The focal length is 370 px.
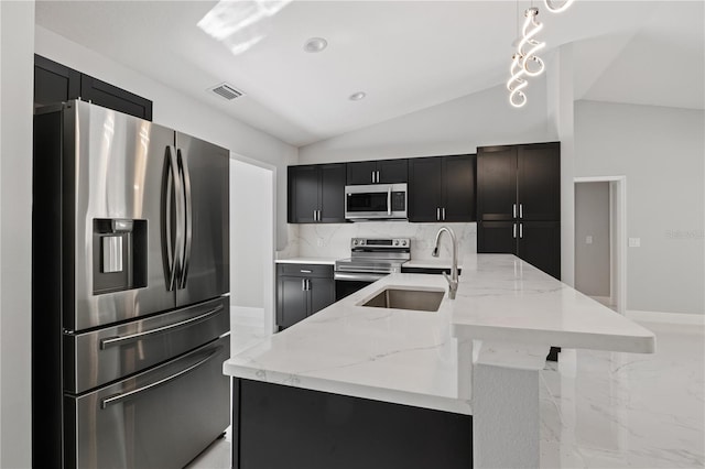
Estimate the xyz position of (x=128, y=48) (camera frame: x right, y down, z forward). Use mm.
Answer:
(-1455, -1205, 2385)

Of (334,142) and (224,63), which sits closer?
(224,63)

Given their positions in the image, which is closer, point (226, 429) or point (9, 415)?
point (9, 415)

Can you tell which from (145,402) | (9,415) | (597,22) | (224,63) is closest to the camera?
(9,415)

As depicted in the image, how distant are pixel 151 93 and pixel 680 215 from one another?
249 inches

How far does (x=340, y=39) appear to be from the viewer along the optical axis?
2814 mm

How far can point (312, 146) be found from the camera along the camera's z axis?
5.26 meters

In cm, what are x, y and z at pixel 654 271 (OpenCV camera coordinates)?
(412, 50, 500)

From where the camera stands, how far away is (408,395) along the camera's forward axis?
0.87 meters

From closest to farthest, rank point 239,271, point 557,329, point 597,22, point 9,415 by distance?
point 557,329
point 9,415
point 597,22
point 239,271

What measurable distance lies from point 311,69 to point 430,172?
6.14 ft

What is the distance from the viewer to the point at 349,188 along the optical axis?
464 centimetres

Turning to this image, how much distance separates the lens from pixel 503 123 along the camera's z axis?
14.5 feet

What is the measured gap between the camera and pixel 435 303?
2.33 meters

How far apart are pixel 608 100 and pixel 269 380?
19.7 feet

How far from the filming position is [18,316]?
4.52 feet

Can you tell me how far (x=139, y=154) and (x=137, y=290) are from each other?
64cm

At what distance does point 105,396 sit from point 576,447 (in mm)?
2506

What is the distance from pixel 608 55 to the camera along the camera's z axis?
13.0 feet

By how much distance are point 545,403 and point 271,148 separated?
153 inches

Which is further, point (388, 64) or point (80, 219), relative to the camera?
point (388, 64)

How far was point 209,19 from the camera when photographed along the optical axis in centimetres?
228

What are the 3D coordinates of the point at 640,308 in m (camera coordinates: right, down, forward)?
(3.97, 1.03, 5.07)
